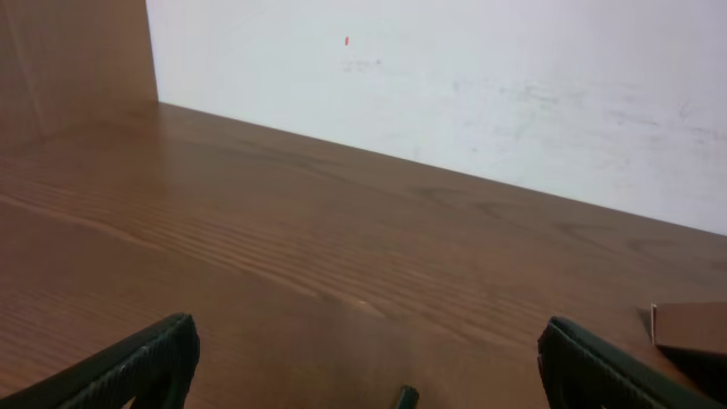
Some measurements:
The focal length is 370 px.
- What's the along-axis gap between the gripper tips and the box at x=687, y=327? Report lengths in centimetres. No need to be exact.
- 17 centimetres
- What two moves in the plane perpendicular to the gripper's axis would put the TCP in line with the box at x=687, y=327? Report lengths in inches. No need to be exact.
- right 11 inches; down 6 inches
